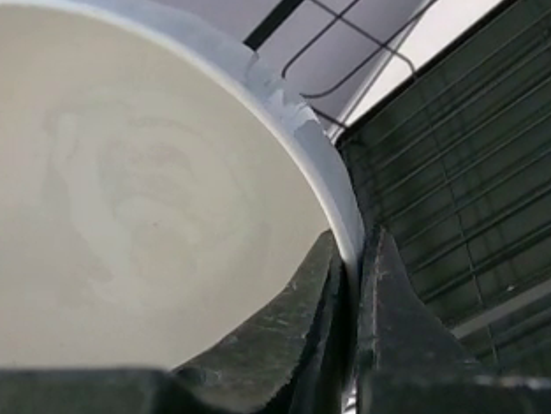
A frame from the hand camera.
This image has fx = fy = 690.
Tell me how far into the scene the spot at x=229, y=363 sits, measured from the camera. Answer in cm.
8.1
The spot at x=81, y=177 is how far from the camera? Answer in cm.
16.8
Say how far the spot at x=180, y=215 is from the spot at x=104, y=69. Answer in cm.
4.0
